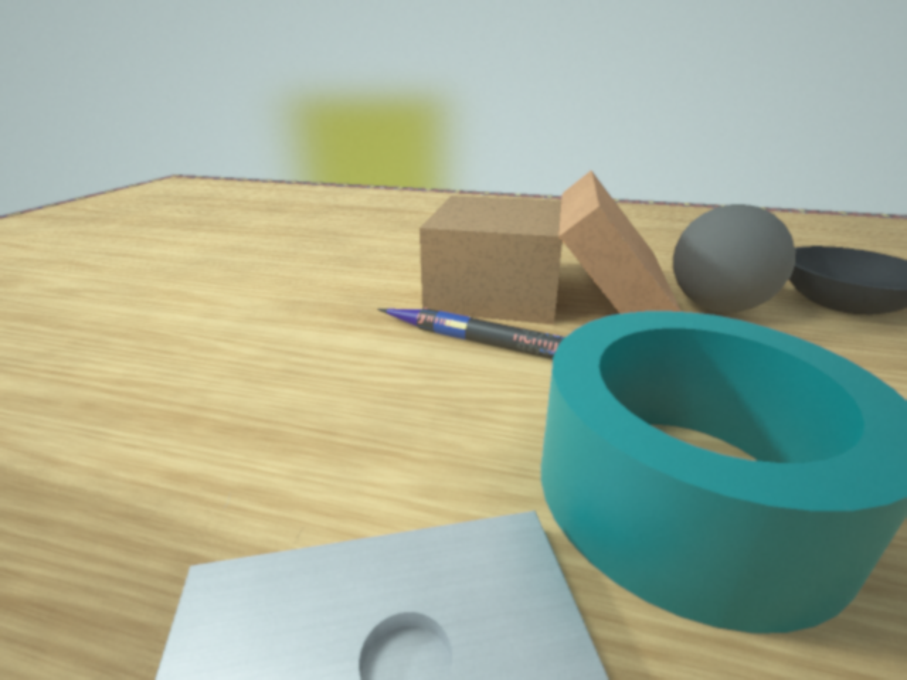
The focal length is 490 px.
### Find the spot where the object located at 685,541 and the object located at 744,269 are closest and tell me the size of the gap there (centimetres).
9.6

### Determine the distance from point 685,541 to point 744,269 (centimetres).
20.4

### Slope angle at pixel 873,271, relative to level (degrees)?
59

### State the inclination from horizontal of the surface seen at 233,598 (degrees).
0

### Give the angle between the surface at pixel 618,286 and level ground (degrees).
90

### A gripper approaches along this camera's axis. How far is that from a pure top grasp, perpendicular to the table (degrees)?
61

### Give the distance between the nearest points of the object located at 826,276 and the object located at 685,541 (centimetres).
14.7

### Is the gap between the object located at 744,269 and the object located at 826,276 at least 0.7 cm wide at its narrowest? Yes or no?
yes

